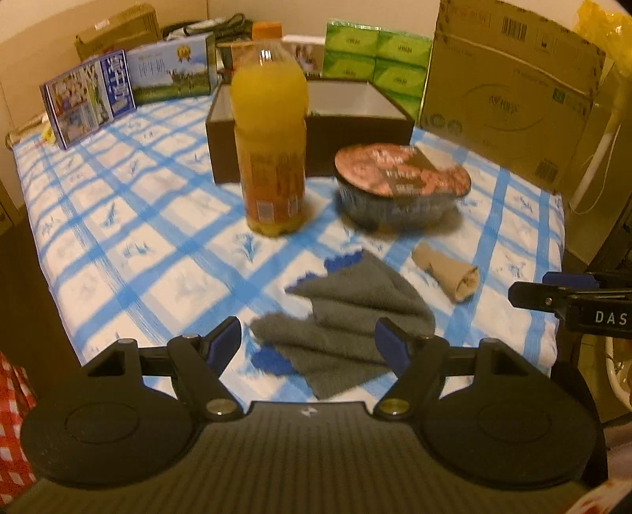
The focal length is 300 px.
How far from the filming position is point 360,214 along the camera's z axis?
1.287ft

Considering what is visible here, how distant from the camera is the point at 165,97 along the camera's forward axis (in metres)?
0.778

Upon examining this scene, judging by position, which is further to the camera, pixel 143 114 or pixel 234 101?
pixel 143 114

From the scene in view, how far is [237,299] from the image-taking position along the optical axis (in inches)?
13.10

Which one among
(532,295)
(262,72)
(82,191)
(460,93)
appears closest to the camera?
(532,295)

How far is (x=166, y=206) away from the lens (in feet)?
1.432

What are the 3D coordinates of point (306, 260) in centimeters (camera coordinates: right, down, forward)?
(-0.3, 1.3, 38.0)

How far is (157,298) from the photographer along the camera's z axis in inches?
12.73

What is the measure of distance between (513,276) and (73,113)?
1086 millimetres

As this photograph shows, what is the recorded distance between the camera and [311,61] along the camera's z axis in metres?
0.671

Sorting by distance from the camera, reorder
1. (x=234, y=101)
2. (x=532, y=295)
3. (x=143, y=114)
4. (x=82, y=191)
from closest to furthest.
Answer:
(x=532, y=295) < (x=234, y=101) < (x=82, y=191) < (x=143, y=114)

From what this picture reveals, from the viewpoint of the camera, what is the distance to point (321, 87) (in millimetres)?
596

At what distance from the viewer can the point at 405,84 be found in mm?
622

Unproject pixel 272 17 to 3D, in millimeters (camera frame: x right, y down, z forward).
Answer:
(-193, -1238, 1202)

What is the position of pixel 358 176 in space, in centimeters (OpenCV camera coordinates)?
(6.2, -9.3, 36.1)

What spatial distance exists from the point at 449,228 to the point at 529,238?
178 mm

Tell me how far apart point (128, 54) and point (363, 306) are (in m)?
0.975

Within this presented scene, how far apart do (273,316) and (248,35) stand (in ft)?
5.017

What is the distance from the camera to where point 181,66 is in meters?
0.714

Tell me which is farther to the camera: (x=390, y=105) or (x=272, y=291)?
(x=390, y=105)

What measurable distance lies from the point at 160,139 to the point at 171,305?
46.7 cm

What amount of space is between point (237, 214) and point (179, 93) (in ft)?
2.108
